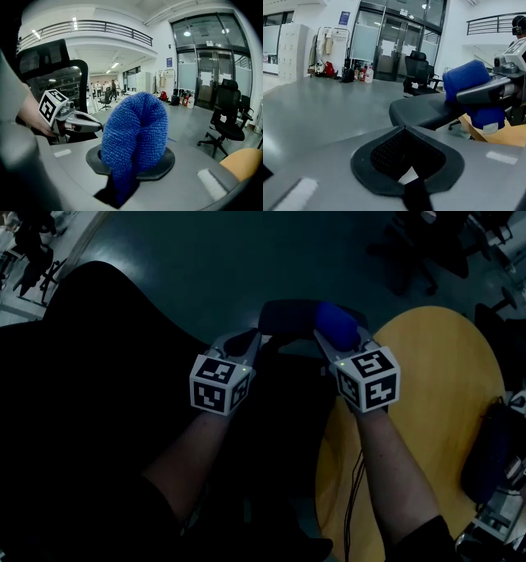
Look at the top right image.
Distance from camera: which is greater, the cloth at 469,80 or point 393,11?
Point 393,11
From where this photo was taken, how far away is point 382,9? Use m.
Roughly 2.075m
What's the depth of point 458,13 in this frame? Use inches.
Roughly 86.3in
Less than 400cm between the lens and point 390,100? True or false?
True
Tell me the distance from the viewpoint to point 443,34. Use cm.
Roughly 279.1cm
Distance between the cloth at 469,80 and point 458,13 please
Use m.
Roughly 5.080m
